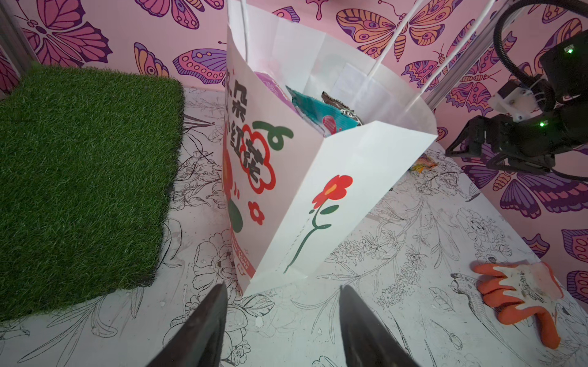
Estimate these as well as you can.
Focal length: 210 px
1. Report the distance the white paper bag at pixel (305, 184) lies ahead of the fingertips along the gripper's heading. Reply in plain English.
Measured along the approach axis, the fingertips are short of the white paper bag at pixel (305, 184) by 5.4 cm.
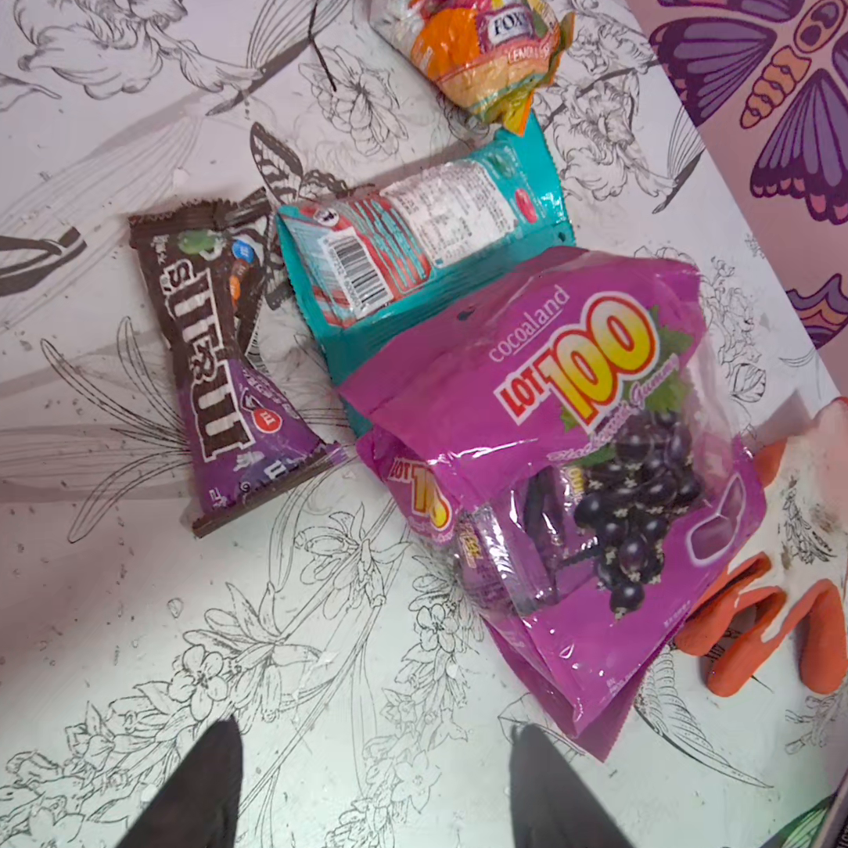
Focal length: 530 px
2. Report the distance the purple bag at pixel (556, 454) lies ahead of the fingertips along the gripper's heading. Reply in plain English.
Measured along the approach axis, the fingertips are short of the purple bag at pixel (556, 454) by 9.8 cm.
